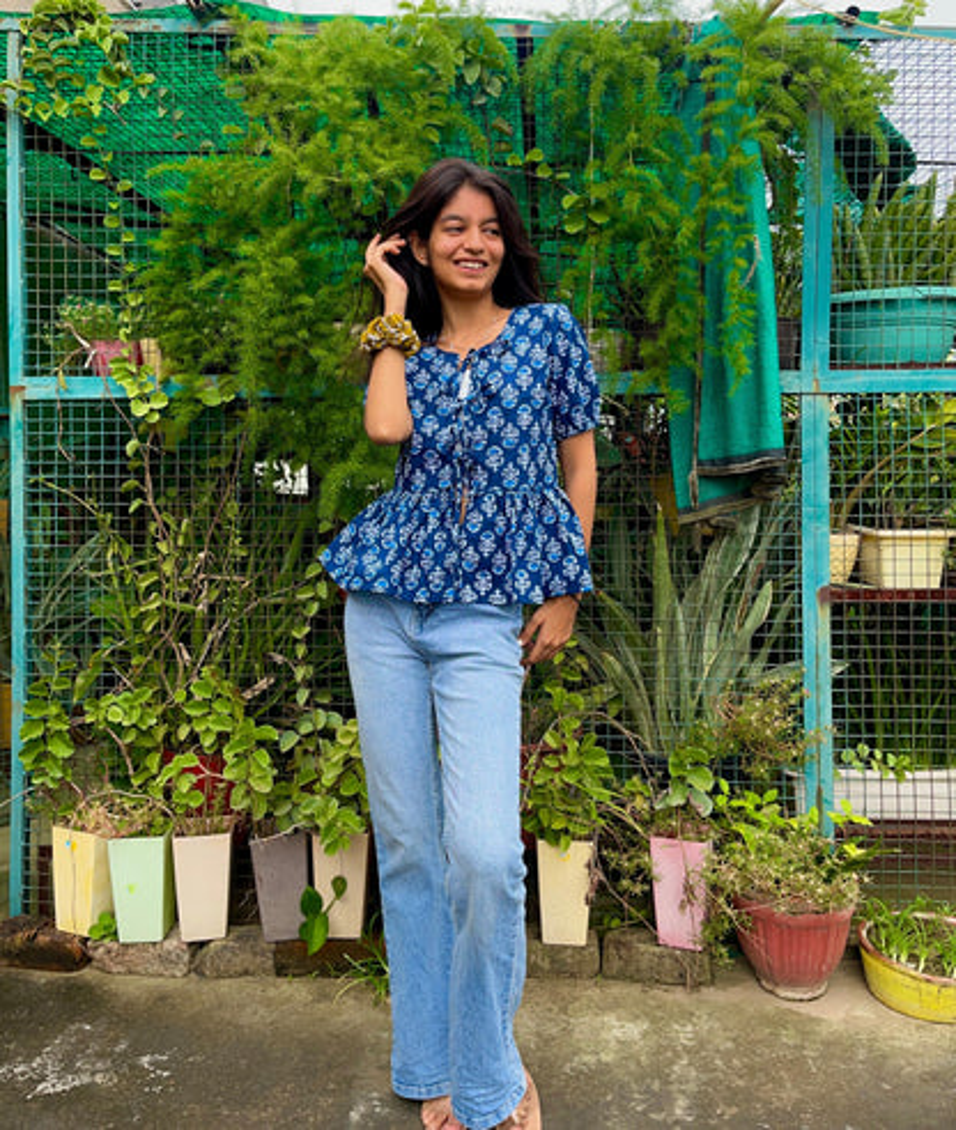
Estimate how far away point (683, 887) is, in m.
2.66
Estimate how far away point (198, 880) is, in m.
2.73
